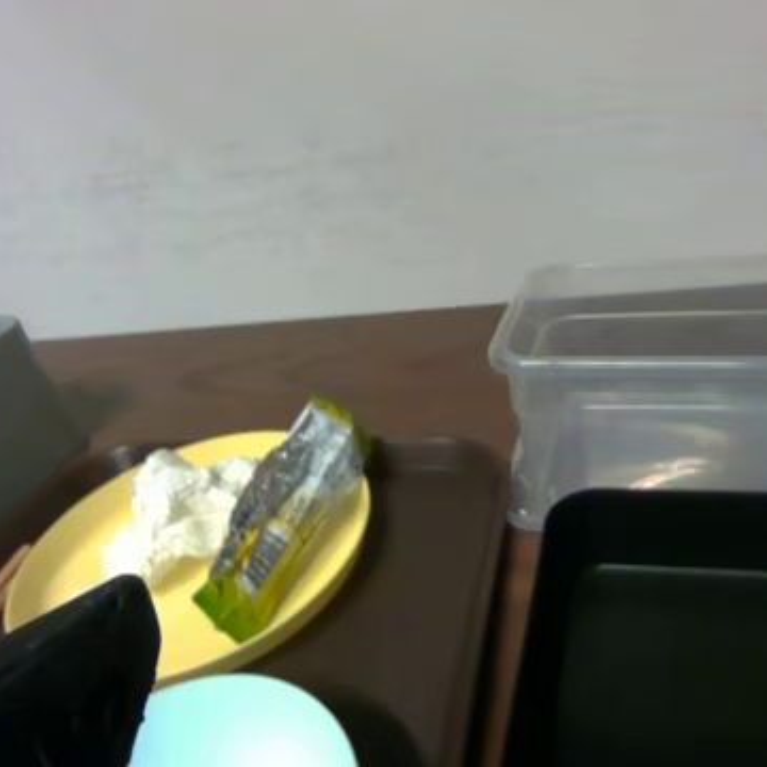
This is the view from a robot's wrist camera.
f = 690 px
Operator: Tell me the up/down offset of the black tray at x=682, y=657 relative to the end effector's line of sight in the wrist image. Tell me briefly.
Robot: Looks like 15.3 cm down.
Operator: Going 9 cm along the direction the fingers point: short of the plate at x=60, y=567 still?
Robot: Yes
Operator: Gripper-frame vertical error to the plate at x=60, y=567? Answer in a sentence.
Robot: You'd move 17.1 cm down.
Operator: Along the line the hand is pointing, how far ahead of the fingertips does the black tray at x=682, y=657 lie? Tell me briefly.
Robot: The black tray at x=682, y=657: 14.2 cm.
